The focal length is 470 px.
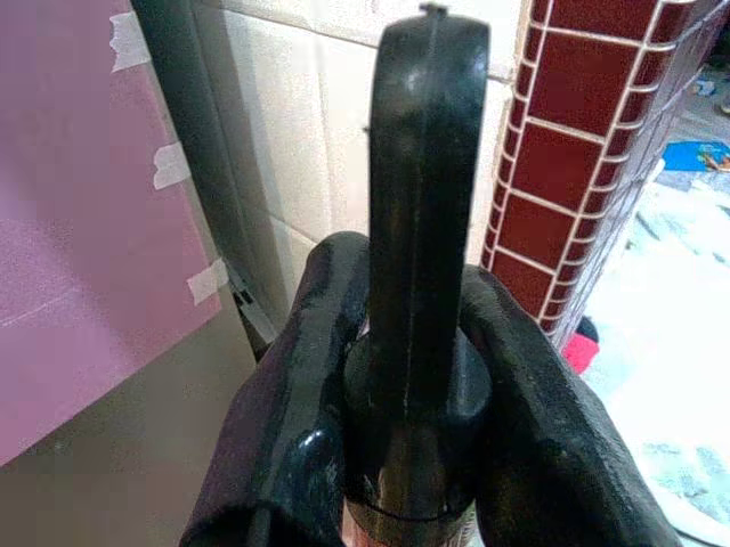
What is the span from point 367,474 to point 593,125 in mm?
250

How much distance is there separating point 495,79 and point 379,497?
0.273 meters

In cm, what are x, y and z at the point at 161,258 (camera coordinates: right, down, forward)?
(-18.9, -1.6, 42.5)

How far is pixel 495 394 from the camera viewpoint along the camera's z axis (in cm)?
6.3

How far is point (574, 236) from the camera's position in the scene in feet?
0.981

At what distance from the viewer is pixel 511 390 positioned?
61 millimetres

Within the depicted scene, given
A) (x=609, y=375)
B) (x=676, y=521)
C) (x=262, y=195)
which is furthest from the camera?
(x=609, y=375)

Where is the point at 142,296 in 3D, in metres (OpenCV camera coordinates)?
(-0.208, 0.019, 0.427)

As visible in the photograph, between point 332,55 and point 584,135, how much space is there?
20.4 cm

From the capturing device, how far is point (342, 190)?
0.453 metres

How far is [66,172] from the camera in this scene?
12.93 inches

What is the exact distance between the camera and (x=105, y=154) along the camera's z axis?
343 mm

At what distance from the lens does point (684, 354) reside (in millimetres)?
994

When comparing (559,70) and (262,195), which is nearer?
(559,70)

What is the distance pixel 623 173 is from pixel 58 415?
49.0 centimetres

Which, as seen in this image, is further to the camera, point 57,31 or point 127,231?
point 127,231

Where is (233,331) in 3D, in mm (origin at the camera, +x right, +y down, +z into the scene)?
(-162, 67, 561)

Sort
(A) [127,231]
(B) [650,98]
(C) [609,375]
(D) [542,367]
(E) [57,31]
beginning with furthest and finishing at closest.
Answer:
(C) [609,375] > (A) [127,231] > (E) [57,31] > (B) [650,98] > (D) [542,367]

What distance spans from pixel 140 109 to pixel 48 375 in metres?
0.235

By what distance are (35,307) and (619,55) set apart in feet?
1.382

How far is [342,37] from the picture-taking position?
1.132 feet

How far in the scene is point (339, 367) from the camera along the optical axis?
2.51 inches
